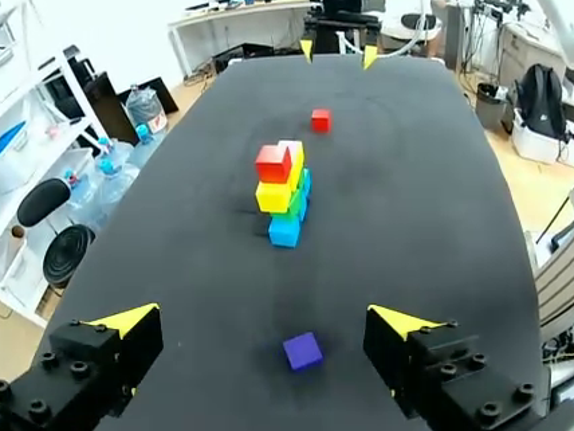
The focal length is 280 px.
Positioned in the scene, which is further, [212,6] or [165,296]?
[212,6]

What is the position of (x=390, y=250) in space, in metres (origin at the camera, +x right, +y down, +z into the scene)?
(0.130, 0.044, 0.333)

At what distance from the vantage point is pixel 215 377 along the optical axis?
0.260 m

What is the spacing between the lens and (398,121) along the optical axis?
0.500m

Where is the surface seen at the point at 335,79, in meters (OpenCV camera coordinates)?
(0.128, -0.335, 0.641)

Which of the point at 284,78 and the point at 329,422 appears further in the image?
the point at 284,78

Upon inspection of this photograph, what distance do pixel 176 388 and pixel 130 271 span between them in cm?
18.8

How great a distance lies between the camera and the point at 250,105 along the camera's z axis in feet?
2.006

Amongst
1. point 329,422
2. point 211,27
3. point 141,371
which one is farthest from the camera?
point 211,27

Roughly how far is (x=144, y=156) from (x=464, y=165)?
1353mm

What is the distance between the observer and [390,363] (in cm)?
8.2

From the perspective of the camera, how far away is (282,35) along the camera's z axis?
9.237 feet

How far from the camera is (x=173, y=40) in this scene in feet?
7.931

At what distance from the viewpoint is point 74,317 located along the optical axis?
314 millimetres

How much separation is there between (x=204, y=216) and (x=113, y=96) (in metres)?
1.792

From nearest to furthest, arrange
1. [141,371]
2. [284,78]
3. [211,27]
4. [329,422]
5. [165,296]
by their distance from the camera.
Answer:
[141,371] → [329,422] → [165,296] → [284,78] → [211,27]

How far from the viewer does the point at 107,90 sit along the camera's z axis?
151.1 cm

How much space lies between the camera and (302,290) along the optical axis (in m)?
0.318

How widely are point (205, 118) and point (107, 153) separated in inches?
39.86

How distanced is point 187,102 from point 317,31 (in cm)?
230.9

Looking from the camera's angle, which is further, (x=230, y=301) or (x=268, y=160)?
(x=230, y=301)

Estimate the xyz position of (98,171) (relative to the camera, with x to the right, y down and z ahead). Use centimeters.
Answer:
(-95.4, -22.2, 119.4)

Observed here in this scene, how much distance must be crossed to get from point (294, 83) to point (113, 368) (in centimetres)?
70.6
